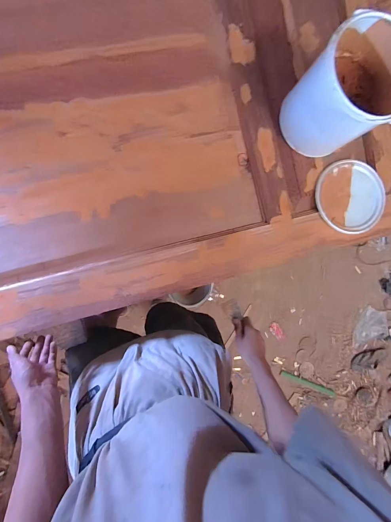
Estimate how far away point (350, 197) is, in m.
0.623
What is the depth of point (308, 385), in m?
1.606
